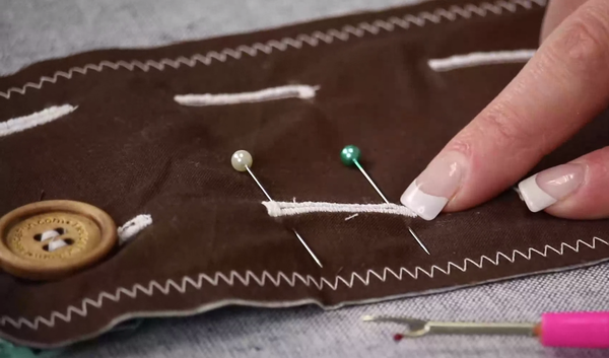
Depth to the white pearl head pin near x=246, y=165, please.
(a) 19 cm
(b) 10 cm
Answer: (a) 19 cm
Q: distance between the white pearl head pin near x=246, y=165 and the green head pin near x=353, y=159?
(a) 4 cm
(b) 2 cm
(c) 1 cm
(d) 9 cm
Answer: (b) 2 cm
